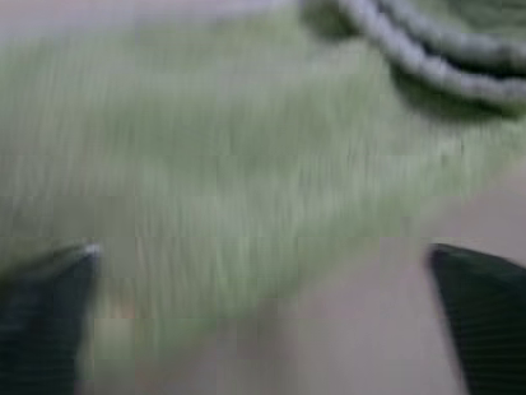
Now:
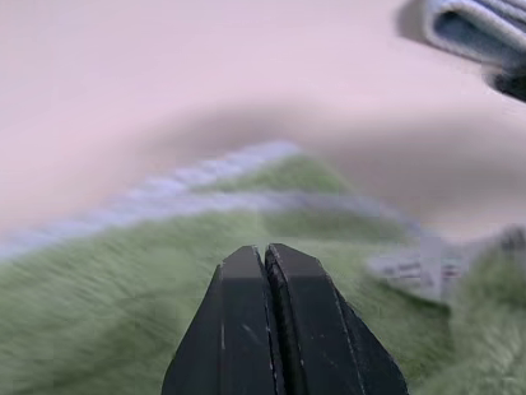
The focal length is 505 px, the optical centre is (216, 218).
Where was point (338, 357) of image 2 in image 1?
on the gripper
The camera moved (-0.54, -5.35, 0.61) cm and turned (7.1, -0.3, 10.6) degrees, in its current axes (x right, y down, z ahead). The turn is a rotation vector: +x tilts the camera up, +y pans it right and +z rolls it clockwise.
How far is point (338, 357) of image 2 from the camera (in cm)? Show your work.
Match in image 1: it moves with the camera, so can't triangulate
Estimated depth ≈ 6.5 cm
